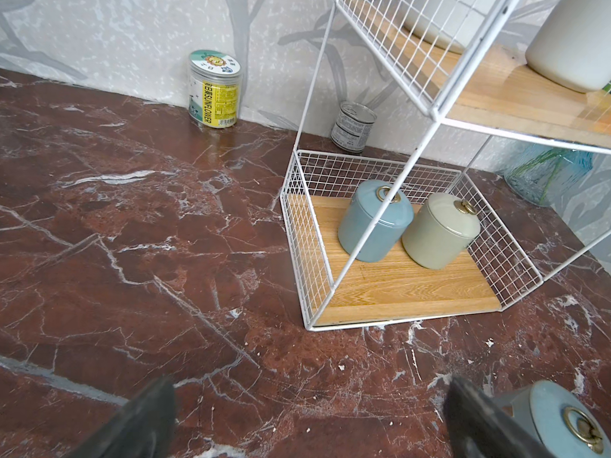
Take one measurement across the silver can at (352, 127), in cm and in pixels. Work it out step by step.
Real span ≈ 6.8 cm
Opposite edges: (335, 120), (368, 134)
Span in pixels = sqrt((368 - 335)^2 + (134 - 120)^2) = 36 px
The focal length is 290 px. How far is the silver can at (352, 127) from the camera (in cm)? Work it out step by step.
Depth = focal length * real span / span in pixels = 290 * 6.8 / 36 = 54.8 cm
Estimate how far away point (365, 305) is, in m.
0.347
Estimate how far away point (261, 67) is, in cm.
51.1
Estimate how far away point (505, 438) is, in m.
0.068
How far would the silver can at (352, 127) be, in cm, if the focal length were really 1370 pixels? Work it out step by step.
Depth = focal length * real span / span in pixels = 1370 * 6.8 / 36 = 258.8 cm
